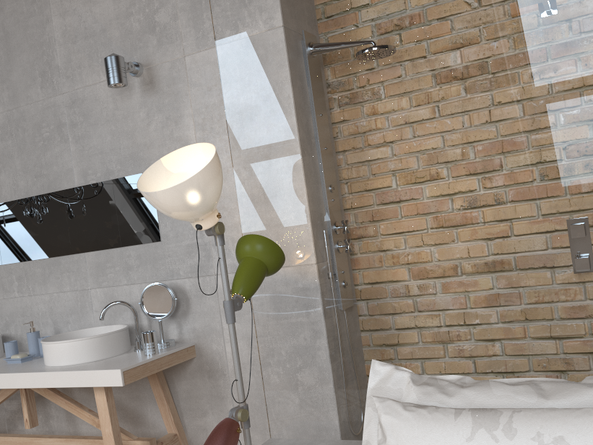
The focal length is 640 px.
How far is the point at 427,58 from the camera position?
2102 mm

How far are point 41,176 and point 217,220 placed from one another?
2.20 m

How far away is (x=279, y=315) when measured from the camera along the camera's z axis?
94.3 inches

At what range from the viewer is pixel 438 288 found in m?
2.12

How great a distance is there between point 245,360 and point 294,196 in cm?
120

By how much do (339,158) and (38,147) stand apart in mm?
2276

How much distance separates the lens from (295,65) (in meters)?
2.32

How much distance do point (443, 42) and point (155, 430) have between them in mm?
2561

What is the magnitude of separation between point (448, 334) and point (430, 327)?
0.20ft

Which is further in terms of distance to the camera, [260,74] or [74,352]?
[74,352]

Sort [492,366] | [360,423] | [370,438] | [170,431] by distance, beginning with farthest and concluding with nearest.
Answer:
[170,431], [360,423], [492,366], [370,438]

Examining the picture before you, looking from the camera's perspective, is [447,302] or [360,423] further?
[360,423]

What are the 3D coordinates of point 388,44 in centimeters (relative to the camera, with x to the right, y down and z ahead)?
(31, -60, 216)

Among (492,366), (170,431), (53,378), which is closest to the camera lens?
(492,366)

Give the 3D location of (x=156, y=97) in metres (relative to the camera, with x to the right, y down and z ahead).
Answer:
(-0.74, -0.66, 3.38)

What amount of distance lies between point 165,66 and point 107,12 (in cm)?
50

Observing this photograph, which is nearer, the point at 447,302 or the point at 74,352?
the point at 447,302

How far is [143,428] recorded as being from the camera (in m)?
3.54

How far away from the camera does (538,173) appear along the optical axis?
1.97 meters

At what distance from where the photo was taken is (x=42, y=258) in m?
3.81

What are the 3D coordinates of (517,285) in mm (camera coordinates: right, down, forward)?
(695, 199, 2011)

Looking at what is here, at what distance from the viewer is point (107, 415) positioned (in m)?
3.01

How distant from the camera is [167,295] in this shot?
10.8ft
